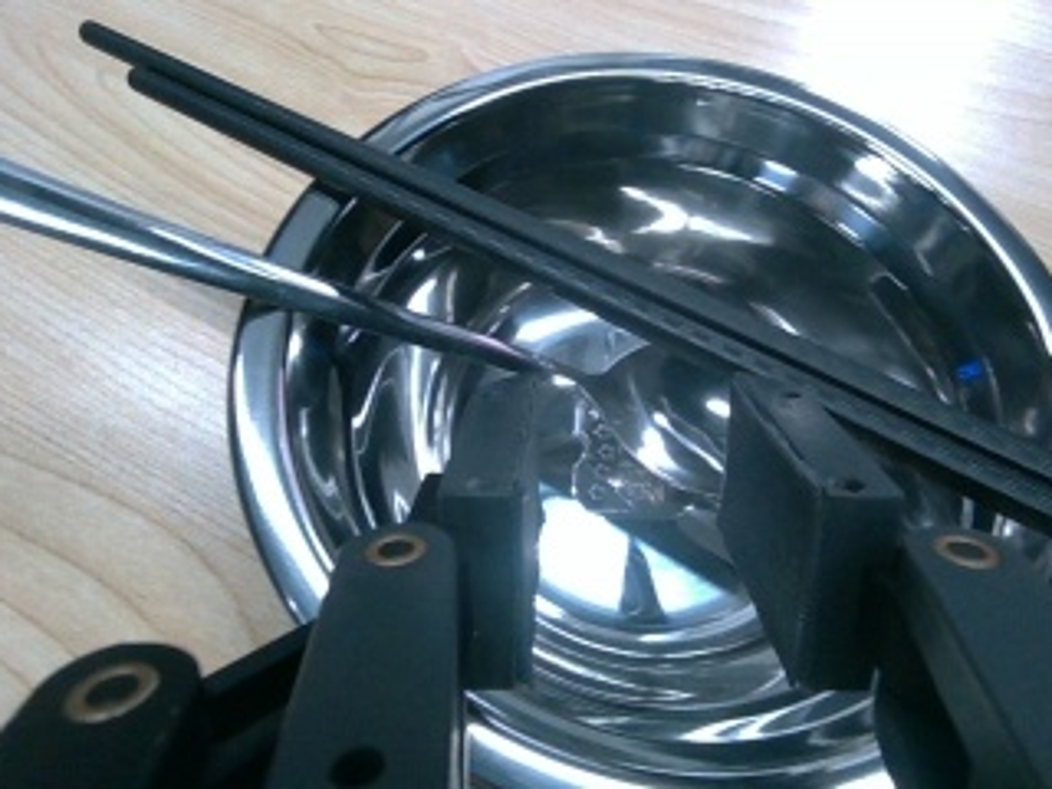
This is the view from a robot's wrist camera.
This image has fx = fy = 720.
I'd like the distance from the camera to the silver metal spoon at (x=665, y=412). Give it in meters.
0.146 m.
